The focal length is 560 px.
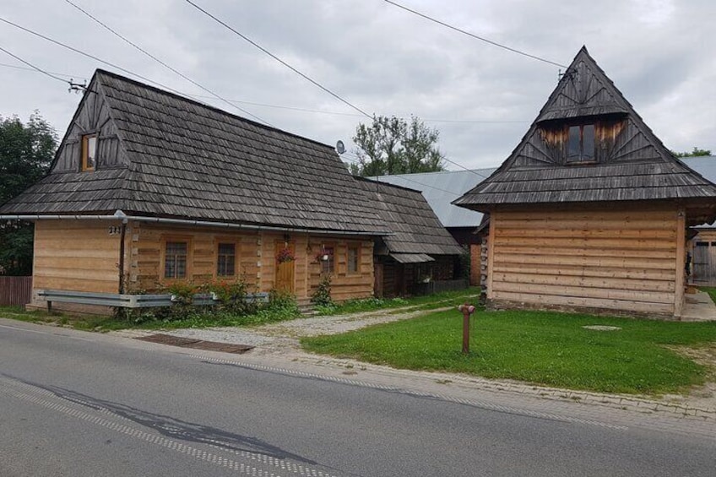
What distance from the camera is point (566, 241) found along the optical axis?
18188mm

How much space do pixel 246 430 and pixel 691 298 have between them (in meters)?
24.0

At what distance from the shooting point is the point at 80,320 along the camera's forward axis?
1562 centimetres

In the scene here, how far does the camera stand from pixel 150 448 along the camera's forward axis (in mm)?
5500

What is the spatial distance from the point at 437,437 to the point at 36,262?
1666cm

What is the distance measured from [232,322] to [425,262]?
50.2 ft

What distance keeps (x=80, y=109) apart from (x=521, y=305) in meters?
15.9

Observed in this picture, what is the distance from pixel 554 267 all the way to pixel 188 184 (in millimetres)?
12075

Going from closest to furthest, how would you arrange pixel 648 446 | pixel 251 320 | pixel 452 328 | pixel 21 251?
pixel 648 446, pixel 452 328, pixel 251 320, pixel 21 251

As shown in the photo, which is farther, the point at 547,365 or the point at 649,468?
the point at 547,365

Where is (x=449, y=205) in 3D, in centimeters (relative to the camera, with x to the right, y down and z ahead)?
(652, -234, 3984)

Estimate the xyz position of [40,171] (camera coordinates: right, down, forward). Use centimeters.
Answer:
(-1303, -274, 2303)

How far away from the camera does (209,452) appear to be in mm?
5426

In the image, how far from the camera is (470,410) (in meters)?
7.21

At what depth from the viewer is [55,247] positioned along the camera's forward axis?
17.6m

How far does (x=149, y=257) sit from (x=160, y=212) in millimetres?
1330

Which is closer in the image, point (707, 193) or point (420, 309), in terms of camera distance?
point (707, 193)

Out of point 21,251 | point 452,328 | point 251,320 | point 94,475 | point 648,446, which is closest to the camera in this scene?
point 94,475

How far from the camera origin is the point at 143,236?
15602 mm

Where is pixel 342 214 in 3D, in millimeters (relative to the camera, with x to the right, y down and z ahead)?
(-660, -999, 23672)

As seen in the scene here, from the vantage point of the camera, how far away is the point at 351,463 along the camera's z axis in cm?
520

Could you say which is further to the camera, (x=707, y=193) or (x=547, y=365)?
(x=707, y=193)

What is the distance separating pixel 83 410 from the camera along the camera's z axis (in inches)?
265
